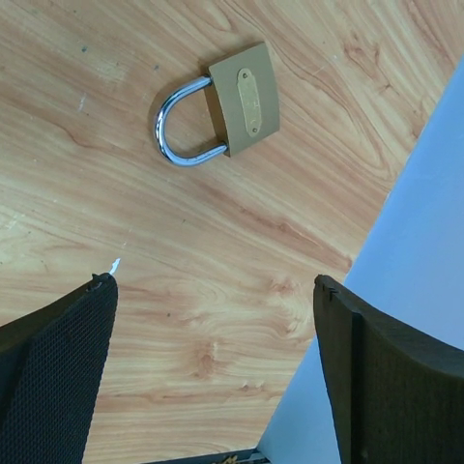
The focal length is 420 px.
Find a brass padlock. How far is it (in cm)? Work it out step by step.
Pixel: (243, 79)
Opposite edges: (202, 75), (237, 152)
Size in pixels = √((237 − 202)² + (152 − 75)²) = 85 px
Physical size ≈ 5.9 cm
Distance from the camera = focal length × physical size ÷ size in pixels = 420 × 5.9 ÷ 85 = 29.2 cm
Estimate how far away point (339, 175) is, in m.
0.414
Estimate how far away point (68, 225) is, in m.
0.261
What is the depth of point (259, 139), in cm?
31.4
